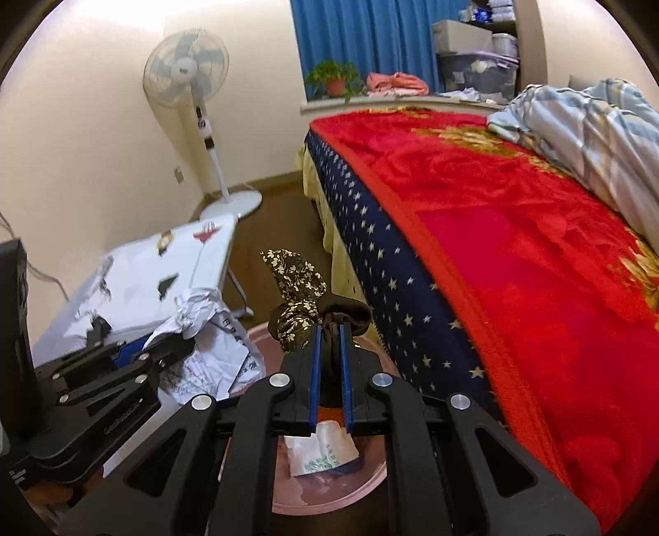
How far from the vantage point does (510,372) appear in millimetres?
113

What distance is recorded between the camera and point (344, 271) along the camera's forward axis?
0.431 meters

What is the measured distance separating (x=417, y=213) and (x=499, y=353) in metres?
0.168

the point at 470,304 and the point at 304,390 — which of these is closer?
the point at 304,390

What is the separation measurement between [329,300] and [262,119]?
4.940 ft

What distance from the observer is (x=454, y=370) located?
0.470 feet

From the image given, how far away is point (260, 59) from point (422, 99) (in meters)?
1.041

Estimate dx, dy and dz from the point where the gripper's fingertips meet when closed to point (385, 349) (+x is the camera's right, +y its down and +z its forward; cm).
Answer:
(6.5, 5.7, 15.7)

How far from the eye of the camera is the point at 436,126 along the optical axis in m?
0.613

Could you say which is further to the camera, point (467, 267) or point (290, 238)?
point (290, 238)

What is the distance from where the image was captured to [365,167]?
37.1 centimetres

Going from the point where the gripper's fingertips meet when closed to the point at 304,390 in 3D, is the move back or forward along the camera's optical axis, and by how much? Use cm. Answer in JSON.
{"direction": "back", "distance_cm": 5.4}

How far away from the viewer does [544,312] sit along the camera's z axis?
12.8 centimetres

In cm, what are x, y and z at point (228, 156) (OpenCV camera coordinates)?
(-62.4, -71.0, 136.6)

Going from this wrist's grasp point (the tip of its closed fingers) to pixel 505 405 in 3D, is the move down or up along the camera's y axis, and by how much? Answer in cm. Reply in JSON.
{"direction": "down", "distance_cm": 4.0}

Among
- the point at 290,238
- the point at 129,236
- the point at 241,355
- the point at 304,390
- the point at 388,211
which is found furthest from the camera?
the point at 290,238

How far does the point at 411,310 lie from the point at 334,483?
1.334ft

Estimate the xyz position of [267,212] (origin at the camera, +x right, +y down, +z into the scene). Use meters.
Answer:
(-0.331, -0.311, 1.309)

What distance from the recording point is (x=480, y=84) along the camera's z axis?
1.305 m

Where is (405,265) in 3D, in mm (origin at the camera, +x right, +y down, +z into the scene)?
(68, -5, 220)

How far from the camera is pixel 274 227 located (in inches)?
47.03

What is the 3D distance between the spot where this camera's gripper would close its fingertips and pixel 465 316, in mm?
95

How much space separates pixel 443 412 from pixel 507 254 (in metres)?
0.172

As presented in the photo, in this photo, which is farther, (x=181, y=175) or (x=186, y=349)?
(x=181, y=175)

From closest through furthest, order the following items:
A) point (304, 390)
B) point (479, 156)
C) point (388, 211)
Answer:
point (304, 390)
point (388, 211)
point (479, 156)

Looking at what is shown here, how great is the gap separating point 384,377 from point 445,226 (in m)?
0.189

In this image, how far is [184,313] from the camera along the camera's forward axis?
0.149 metres
